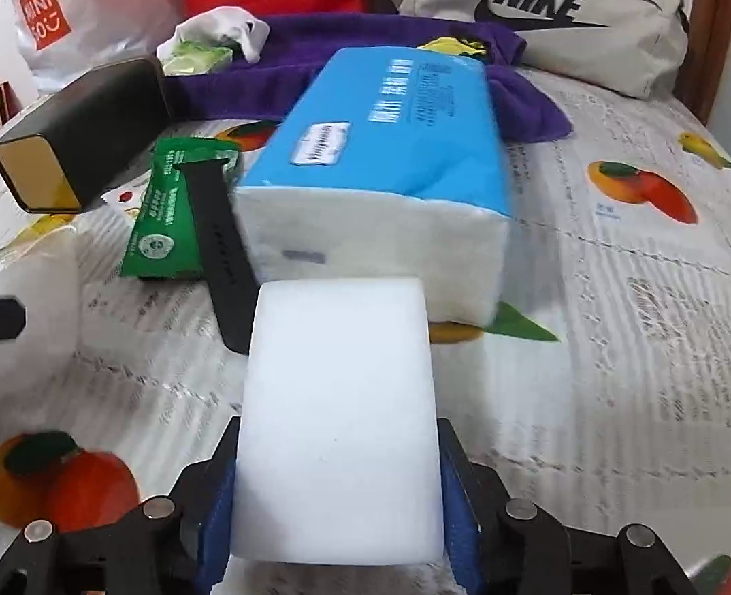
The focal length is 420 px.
Could you estimate how far the spot at pixel <75, 88> is from the camera?
approx. 21.9 cm
For this image, determine the depth of the white sponge at <337, 410>.
approx. 10.4 cm
checking depth order, the spot at pixel <16, 183> or the spot at pixel <581, 482> nearer the camera?
the spot at pixel <581, 482>
Compare the depth of the spot at pixel <84, 159> and the spot at pixel <399, 341>; which is closer to the camera?
the spot at pixel <399, 341>
What's the range from the camera to the blue tissue pack at <384, 178>?
approx. 12.2 cm
Which is nearer to us in this shot, the spot at pixel <635, 317> or the spot at pixel <491, 237>?
the spot at pixel <491, 237>
